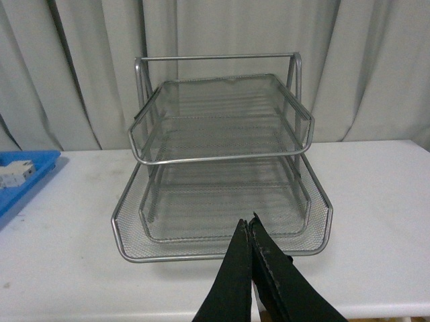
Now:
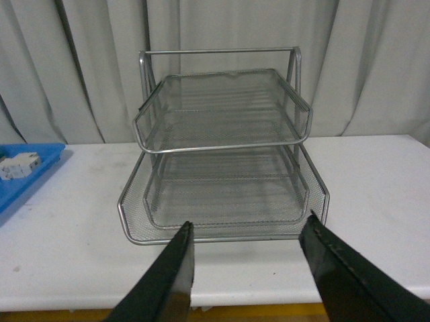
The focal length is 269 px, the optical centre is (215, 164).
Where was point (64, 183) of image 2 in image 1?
[58, 192]
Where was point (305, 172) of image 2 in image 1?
[307, 183]
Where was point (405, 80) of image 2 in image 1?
[407, 85]
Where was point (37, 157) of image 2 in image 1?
[31, 165]
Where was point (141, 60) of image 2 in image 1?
[137, 67]
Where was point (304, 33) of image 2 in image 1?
[304, 38]
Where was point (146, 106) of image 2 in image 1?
[142, 115]
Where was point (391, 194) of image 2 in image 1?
[395, 202]
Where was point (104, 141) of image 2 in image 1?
[101, 148]
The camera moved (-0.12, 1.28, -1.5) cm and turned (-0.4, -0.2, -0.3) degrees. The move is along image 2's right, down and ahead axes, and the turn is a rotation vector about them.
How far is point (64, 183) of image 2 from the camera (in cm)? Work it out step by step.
Match in image 1: (58, 192)
Lens distortion: small
With the camera's turn undone = (58, 192) rotated by (0.4, 0.2, 0.3) degrees = (59, 189)
Parallax in y = 189 - 183 = 6 px, too small to triangulate
Depth ≈ 59.6 cm
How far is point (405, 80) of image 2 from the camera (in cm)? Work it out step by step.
Match in image 1: (407, 85)
Lens distortion: small
With the camera's turn undone = (407, 85) rotated by (0.4, 0.2, 0.3) degrees = (409, 84)
Parallax in x = 409 - 405 = 4 px, too small to triangulate
Depth ≈ 63.8 cm
